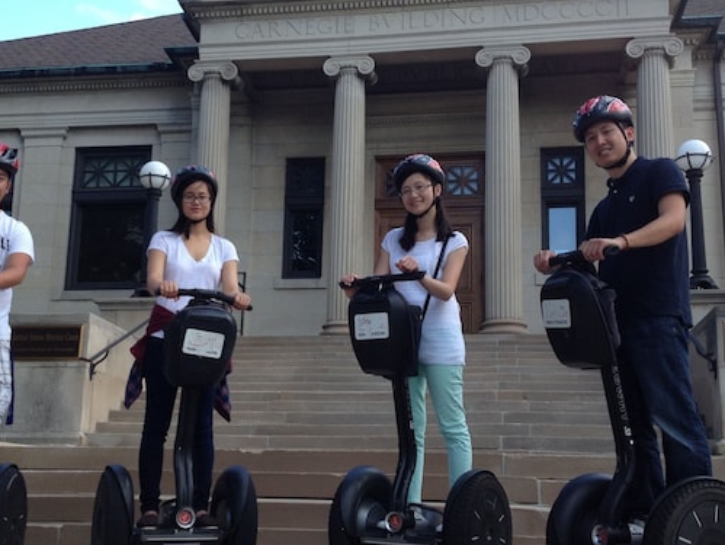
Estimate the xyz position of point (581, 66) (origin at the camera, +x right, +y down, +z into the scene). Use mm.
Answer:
(4348, -4092, 19632)

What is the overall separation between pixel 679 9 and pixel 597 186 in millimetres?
3587

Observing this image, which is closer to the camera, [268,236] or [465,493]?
[465,493]

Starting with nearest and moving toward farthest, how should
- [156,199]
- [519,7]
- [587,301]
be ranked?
[587,301] < [156,199] < [519,7]

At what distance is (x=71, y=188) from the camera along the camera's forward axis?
2140 cm

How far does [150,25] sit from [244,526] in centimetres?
2386

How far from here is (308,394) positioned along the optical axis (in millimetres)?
12551

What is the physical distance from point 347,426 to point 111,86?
13.3 meters

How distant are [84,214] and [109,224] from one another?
0.64 meters

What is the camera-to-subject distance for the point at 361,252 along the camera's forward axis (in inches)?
711

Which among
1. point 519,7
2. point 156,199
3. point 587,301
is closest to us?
point 587,301

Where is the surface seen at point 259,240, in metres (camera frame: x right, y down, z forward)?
(-2.18, -0.67, 20.53)

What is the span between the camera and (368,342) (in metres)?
4.48

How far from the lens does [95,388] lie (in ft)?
37.1

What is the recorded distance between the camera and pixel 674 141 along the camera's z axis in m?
18.8

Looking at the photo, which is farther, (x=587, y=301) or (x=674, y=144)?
(x=674, y=144)

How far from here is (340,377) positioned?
43.7ft

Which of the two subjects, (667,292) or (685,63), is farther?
(685,63)

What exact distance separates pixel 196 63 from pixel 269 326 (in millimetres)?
5446

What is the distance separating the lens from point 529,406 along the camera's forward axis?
1150cm

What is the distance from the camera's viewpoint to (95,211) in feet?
70.6

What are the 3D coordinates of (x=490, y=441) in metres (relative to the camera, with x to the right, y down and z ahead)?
(1.31, 1.73, 9.99)

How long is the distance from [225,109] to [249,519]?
14888 mm
